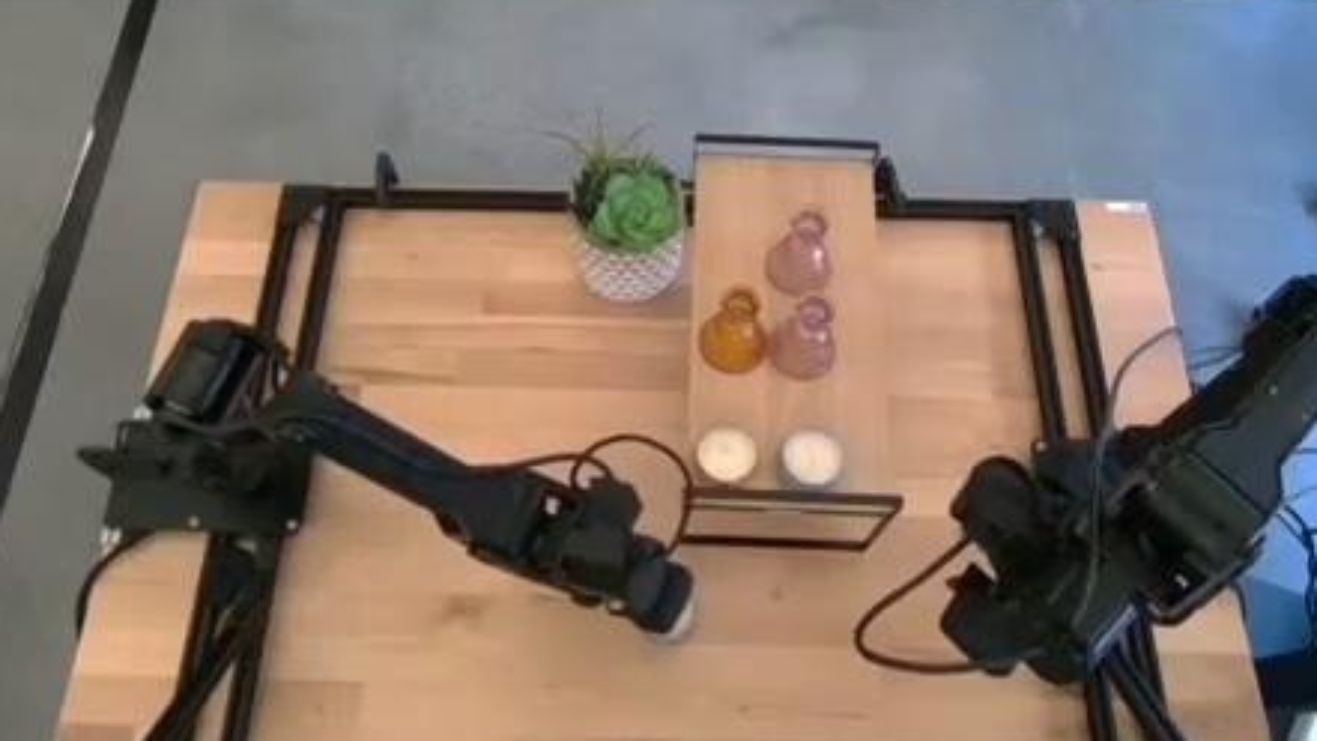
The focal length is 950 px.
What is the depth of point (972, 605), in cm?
68.7
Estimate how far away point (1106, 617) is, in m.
0.572
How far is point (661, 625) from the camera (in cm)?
85.0
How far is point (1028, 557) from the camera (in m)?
0.679
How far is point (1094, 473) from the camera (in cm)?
74.6
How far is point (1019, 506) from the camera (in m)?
0.688
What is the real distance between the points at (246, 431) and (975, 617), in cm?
53.5
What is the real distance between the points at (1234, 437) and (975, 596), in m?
0.207
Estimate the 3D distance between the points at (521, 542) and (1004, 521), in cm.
36.5
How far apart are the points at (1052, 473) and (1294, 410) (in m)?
0.181
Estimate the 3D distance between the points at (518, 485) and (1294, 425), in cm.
53.8
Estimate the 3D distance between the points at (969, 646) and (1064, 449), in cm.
17.8
